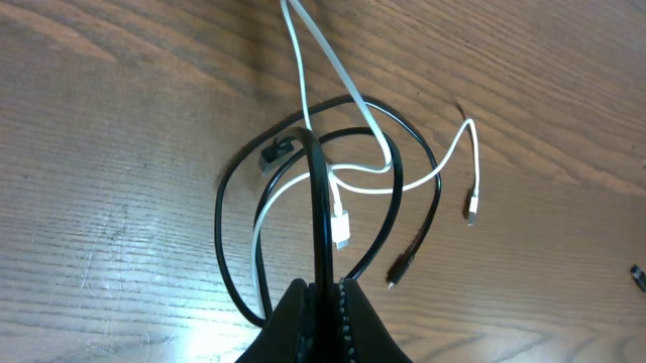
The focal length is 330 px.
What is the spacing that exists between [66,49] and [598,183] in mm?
508

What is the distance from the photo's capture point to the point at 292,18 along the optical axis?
23.4cm

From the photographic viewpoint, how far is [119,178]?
0.696 ft

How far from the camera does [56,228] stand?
0.671ft

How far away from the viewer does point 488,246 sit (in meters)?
0.330

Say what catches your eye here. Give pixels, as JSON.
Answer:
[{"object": "white cable", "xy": [353, 89]}, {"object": "black cable", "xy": [321, 203]}]

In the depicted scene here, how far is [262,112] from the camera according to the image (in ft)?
0.776

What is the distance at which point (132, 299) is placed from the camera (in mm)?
226

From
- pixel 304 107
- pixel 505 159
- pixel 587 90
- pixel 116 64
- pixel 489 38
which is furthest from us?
pixel 587 90

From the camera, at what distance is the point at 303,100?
0.244 m

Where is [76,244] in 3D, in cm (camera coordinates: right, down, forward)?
(-16.1, 4.0, 20.9)

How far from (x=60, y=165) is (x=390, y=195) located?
0.235 metres

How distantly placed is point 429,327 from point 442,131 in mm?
190

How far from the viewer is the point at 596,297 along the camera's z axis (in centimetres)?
40.4

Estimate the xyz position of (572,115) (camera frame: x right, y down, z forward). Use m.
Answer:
(0.261, -0.071, 0.344)

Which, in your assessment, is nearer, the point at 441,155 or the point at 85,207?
the point at 85,207

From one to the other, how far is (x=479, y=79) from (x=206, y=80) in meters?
0.234

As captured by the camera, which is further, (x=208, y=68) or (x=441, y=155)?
(x=441, y=155)
